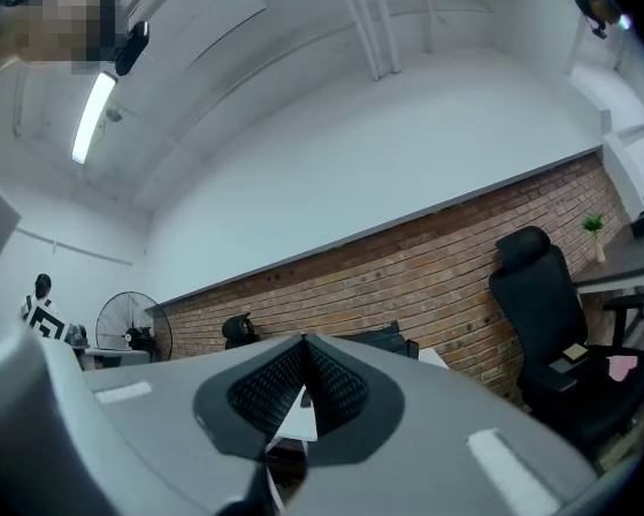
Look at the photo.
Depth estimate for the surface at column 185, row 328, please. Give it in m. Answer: 1.45 metres.
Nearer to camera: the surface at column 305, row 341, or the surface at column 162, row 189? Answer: The surface at column 305, row 341.
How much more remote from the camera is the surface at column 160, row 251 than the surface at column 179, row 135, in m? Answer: 0.43 metres.
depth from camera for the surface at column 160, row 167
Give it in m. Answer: 1.46 metres.
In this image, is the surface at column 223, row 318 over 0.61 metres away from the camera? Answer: Yes.
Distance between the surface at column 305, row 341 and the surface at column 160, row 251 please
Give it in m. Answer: 2.57 metres.
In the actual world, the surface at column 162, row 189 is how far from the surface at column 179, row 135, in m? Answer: 0.94 metres.
